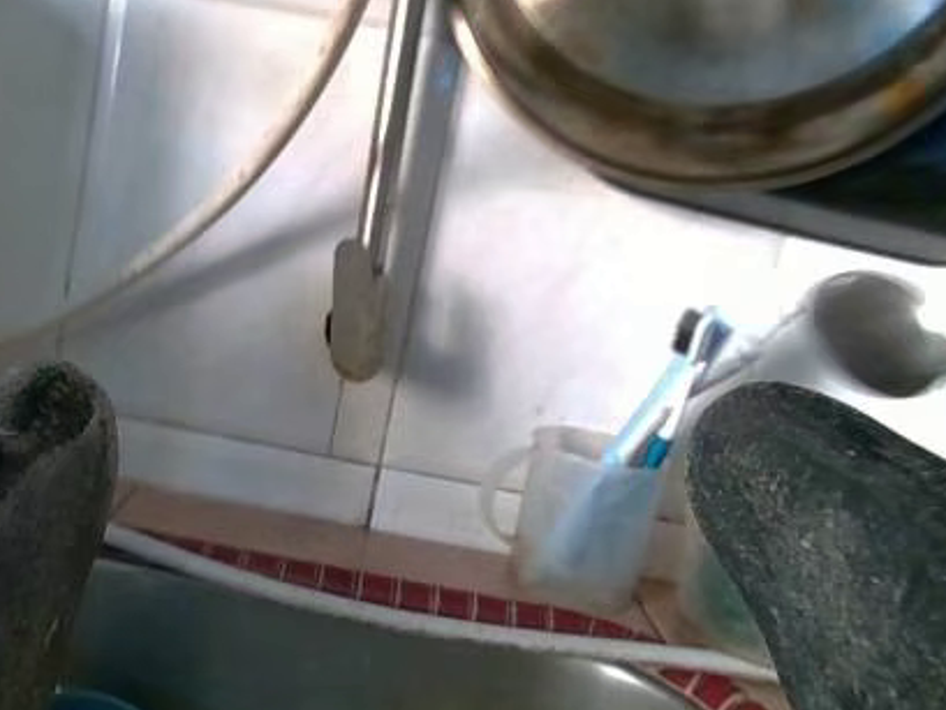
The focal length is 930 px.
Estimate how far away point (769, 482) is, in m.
0.090
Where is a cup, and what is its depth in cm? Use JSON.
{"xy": [577, 540], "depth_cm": 46.8}
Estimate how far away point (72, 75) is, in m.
0.510
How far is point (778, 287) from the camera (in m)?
0.512
